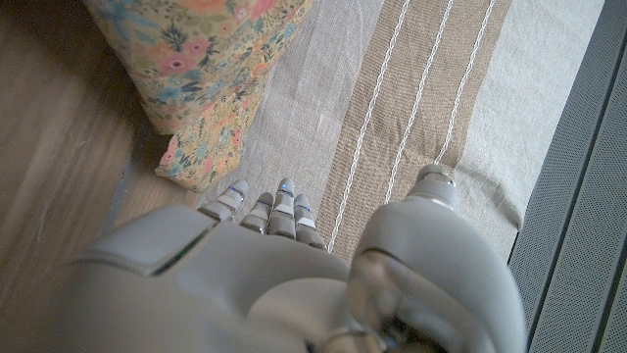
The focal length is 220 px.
**Tell me how far into the scene pixel <547, 269> sits, measured from the camera. Reply in plain English.**
By my estimate, pixel <547, 269> is 106.9 cm from the camera.

**am i right that pixel <297, 63> is further from camera than pixel <535, 188>
Write 1 for yes and 0 for no.**
0

**How far off is pixel <259, 34> from whoever took this picture? Reply in plain English.**
In camera coordinates, pixel <259, 34> has a depth of 14.4 cm.

**I need to know: is pixel <175, 96> over 8 cm from the camera? Write 1 for yes and 0 for no.**
1

**If you stretched a string from pixel <547, 269> straight to pixel <175, 96>, how long would it be? Reply in plain English.**
The Euclidean distance from pixel <547, 269> to pixel <175, 96> measures 159.3 cm.

